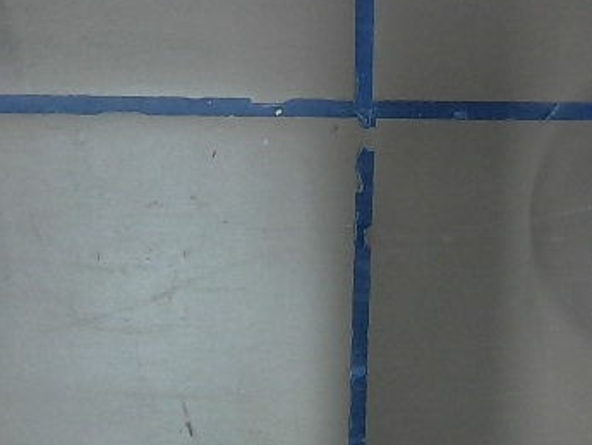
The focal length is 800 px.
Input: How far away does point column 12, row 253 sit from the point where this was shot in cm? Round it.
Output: about 46 centimetres
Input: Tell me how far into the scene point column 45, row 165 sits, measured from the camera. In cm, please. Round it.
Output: about 45 centimetres
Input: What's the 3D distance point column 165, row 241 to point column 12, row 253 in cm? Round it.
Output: about 9 centimetres
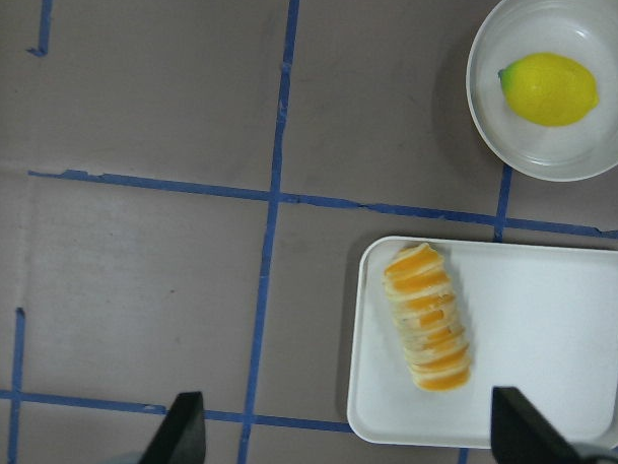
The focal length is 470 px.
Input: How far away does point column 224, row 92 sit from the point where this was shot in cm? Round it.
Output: about 47 centimetres
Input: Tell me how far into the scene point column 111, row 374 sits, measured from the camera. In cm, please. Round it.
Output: about 50 centimetres
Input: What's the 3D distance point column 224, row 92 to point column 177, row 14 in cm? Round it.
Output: about 9 centimetres
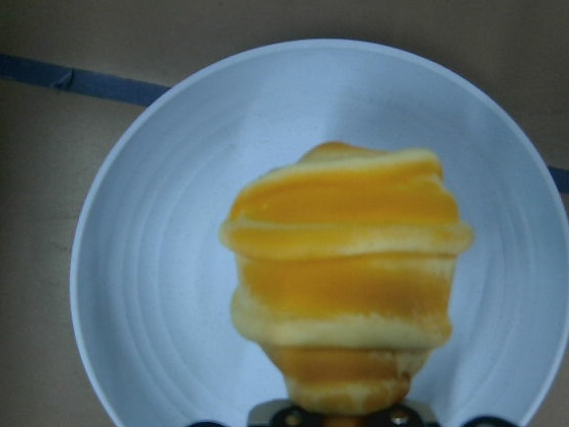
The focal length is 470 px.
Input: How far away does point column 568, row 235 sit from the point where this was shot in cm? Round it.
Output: about 18 centimetres
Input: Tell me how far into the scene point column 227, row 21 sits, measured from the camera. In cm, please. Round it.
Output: about 20 centimetres
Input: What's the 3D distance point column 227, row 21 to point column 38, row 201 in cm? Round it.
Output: about 11 centimetres
